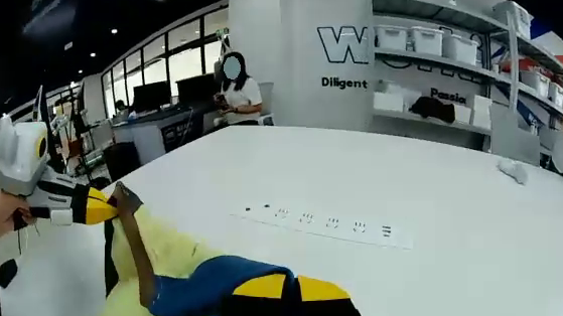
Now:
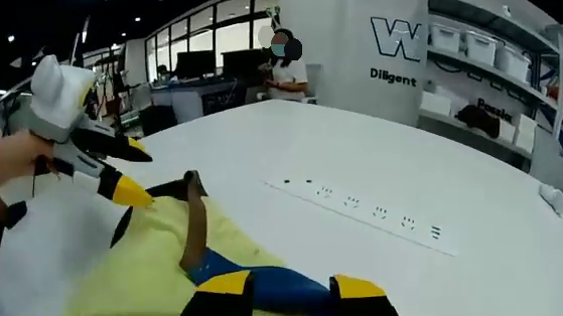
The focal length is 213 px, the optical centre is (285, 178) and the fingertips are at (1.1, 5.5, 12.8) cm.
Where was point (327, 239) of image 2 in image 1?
[288, 254]
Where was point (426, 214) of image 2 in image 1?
[378, 216]
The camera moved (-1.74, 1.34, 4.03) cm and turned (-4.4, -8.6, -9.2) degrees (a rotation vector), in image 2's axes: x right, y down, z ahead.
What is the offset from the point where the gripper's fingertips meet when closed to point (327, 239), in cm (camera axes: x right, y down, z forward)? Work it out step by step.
Same point in image 1: (288, 254)
Lens distortion: too large to triangulate
Estimated depth ≈ 22.5 cm
Right of the camera ≈ 4.7 cm
Down from the camera ≈ 6.7 cm
Offset = (right, down, depth) - fingertips = (4.7, 6.7, 22.5) - (1.1, 5.5, 12.8) = (3.6, 1.2, 9.7) cm
Is that point where the fingertips would close? no
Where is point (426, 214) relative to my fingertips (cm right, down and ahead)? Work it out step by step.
Same point in image 1: (378, 216)
Lens distortion: too large to triangulate
Estimated depth ≈ 25.5 cm
Right of the camera ≈ 20.4 cm
Down from the camera ≈ 5.3 cm
Offset = (right, down, depth) - fingertips = (20.4, 5.3, 25.5) - (1.1, 5.5, 12.8) = (19.3, -0.2, 12.7) cm
Is that point where the fingertips would close? no
